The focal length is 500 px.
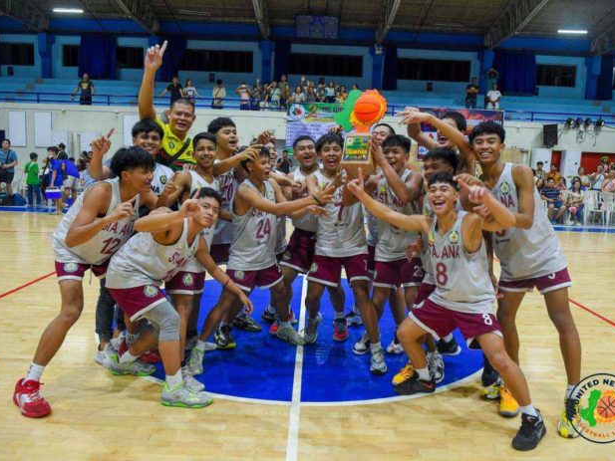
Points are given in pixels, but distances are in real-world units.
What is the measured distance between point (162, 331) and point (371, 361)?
181 cm

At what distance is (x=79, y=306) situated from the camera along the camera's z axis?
3644 millimetres

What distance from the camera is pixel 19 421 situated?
3.33 meters

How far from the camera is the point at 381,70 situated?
78.0ft

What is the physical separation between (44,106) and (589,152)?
2204 cm

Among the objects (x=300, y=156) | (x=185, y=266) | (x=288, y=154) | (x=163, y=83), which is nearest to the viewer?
(x=185, y=266)

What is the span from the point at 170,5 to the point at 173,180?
20.5 m

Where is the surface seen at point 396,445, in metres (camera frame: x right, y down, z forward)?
(0.56, 1.35, 3.12)

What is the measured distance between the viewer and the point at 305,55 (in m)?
23.7

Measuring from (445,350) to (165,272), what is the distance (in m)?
2.75

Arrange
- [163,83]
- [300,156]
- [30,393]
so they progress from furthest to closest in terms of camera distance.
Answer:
[163,83], [300,156], [30,393]

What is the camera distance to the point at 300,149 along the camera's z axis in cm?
492

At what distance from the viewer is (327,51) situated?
23.6m

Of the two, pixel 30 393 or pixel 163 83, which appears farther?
pixel 163 83

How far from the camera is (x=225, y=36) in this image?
23.4 metres

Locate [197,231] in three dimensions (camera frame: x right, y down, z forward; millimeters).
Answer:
(-809, 7, 3703)

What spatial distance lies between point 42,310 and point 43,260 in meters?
3.09

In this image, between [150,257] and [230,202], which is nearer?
[150,257]

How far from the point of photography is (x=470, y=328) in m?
3.32

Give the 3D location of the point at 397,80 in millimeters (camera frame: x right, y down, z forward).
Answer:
(4358, -7304, 24046)

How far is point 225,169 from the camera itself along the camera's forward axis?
444 centimetres

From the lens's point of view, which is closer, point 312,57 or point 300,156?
point 300,156

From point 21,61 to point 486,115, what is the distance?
21.7 m
